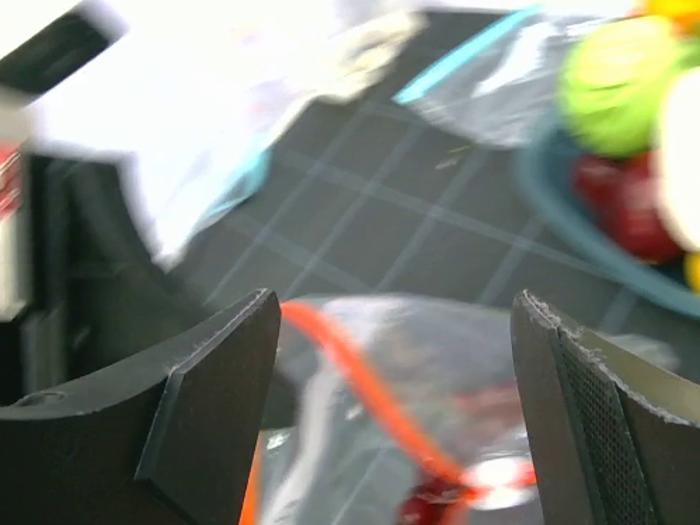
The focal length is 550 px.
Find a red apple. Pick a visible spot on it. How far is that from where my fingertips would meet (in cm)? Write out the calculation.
Where the fingertips would meet: pixel (391, 307), depth: about 14.9 cm
Red apple: pixel (631, 221), depth: about 38.5 cm
Forward = object depth - fingertip depth = 38.5 - 14.9 = 23.6 cm
Right of the fingertips: about 16.5 cm
Down from the fingertips: about -3.2 cm
Total distance = sqrt(forward^2 + right^2 + down^2) = sqrt(23.6^2 + 16.5^2 + (-3.2)^2) = 29.0 cm
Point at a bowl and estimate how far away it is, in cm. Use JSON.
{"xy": [544, 163], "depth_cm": 44.4}
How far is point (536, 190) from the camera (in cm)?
42.0
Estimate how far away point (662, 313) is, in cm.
40.0
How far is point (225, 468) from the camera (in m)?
0.107
